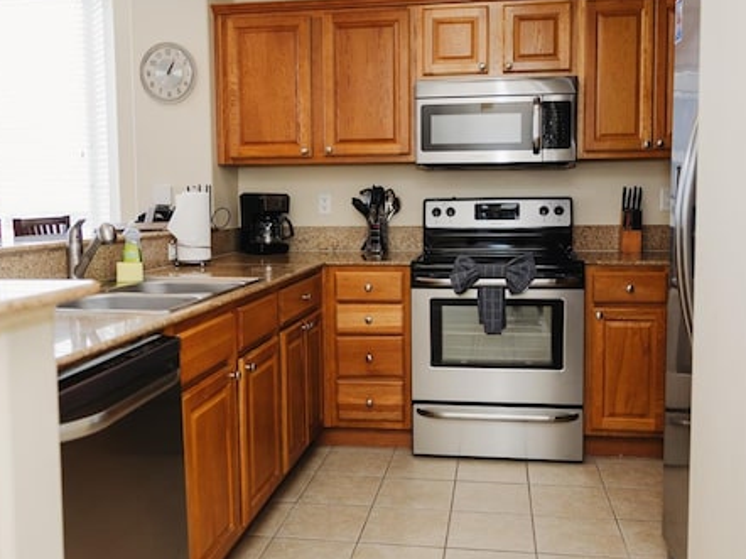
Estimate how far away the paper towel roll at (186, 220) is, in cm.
311.9
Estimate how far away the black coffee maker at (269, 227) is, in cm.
376.0
